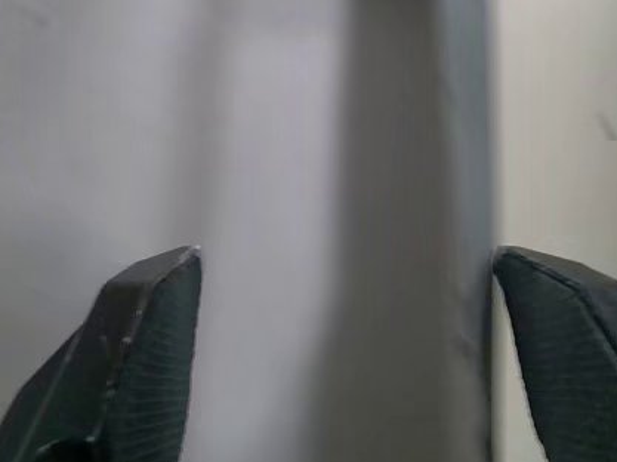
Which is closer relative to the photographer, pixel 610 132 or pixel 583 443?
pixel 583 443

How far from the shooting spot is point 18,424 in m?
0.060

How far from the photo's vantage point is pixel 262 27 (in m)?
0.142

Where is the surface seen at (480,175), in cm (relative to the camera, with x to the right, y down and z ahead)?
(3.6, -1.2, 12.2)

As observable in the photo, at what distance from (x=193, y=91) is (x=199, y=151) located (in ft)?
0.052

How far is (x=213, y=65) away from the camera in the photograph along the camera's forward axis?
0.141m

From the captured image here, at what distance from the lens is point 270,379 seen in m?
0.121

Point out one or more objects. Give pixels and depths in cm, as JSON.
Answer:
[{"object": "case", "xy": [312, 153], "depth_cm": 13.4}]

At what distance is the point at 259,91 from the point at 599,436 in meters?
0.101

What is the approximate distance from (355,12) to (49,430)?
4.53 inches

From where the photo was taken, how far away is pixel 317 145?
0.439 ft

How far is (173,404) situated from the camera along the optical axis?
8.1 centimetres

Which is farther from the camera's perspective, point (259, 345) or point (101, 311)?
point (259, 345)

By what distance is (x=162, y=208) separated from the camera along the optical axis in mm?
133

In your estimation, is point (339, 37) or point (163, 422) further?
point (339, 37)

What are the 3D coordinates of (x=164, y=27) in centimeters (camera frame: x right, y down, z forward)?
(-3.6, -5.1, 14.3)

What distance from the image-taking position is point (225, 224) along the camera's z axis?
0.131 meters

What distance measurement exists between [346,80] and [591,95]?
0.182ft
